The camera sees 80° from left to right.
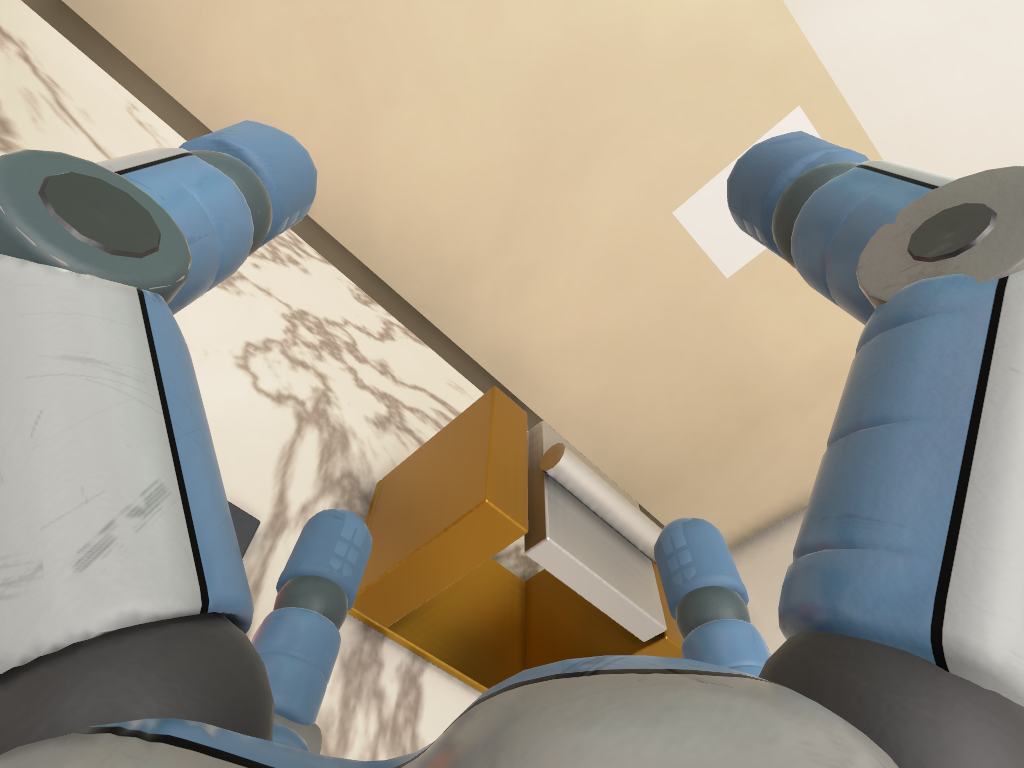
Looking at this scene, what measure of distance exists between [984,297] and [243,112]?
2.335ft

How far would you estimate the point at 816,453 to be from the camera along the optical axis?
2.806ft

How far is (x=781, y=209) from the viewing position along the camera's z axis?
0.104 meters

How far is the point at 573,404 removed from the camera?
2.684 feet

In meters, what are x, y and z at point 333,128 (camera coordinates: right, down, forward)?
(-0.187, -0.268, 0.639)

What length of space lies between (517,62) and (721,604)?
0.585 metres

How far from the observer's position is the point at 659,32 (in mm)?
587

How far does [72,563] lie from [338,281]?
62.1cm

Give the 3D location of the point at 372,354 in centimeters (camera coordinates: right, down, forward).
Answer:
(-13.7, -2.9, 60.1)

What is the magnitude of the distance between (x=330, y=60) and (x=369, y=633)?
534 mm

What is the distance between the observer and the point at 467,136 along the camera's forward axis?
64.1 centimetres

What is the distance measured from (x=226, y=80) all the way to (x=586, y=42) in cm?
36.3

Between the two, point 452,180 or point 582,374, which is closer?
point 452,180

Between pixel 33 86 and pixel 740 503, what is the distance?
0.928 metres

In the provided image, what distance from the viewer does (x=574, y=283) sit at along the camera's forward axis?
72.6cm

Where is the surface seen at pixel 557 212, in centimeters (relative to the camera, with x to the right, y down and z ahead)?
(5.1, -19.2, 68.1)

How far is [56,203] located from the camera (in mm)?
66

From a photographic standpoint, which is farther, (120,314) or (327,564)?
(327,564)

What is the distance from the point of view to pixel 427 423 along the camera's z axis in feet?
1.965

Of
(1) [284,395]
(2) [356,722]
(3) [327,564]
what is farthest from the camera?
(1) [284,395]

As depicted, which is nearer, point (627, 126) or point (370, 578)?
point (370, 578)

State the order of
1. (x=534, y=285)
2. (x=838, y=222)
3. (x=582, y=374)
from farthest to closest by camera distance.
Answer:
(x=582, y=374)
(x=534, y=285)
(x=838, y=222)

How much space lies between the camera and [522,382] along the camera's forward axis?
80.1 centimetres
